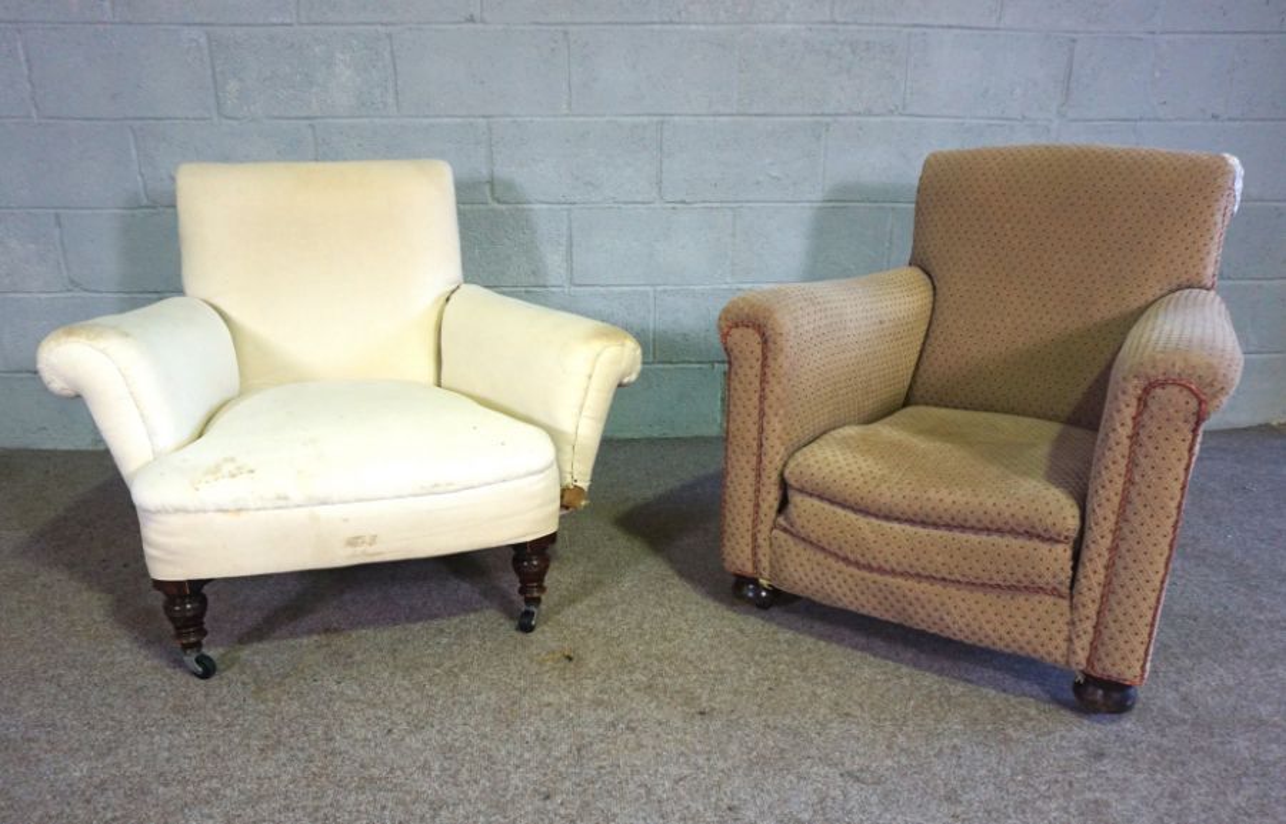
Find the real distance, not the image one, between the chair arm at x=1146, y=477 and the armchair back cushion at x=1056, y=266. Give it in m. approximately 0.517 m
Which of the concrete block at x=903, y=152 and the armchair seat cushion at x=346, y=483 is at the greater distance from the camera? the concrete block
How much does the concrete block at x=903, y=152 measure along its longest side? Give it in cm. approximately 45.9 cm
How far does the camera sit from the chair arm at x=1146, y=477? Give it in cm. approximately 131.7 cm
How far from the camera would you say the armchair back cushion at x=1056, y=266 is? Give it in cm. approximately 173.3 cm
